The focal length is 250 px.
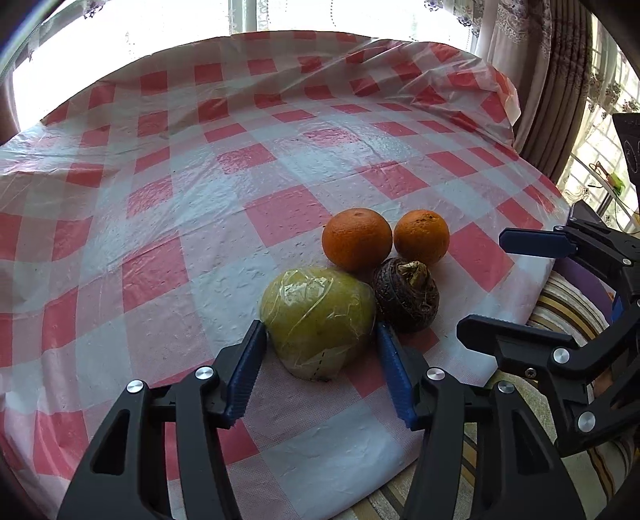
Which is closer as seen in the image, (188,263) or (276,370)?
(276,370)

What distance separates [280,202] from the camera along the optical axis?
19.5cm

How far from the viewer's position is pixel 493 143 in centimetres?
35.1

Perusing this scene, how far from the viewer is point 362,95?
0.454 m

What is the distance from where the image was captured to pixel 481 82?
0.975 feet

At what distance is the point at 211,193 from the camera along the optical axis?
204mm

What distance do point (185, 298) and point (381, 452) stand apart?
0.141 meters

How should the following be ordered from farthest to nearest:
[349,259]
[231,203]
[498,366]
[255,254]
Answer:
[231,203] → [255,254] → [349,259] → [498,366]

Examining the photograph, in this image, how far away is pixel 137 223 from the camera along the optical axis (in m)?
0.180

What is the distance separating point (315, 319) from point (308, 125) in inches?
11.99

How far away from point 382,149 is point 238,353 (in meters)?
0.272

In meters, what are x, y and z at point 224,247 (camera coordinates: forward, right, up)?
(0.164, -0.068, 0.013)

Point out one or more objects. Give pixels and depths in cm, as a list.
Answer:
- red-and-white checked tablecloth [160,224]: 17.8 cm
- fruits [423,237]: 13.8 cm
- dark brown round fruit [406,294]: 11.5 cm

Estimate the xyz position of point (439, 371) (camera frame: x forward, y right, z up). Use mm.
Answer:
(74, 42, -37)

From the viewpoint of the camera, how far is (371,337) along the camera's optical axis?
0.119 m

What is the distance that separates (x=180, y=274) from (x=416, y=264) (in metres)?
0.147

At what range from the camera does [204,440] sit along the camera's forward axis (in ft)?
0.149
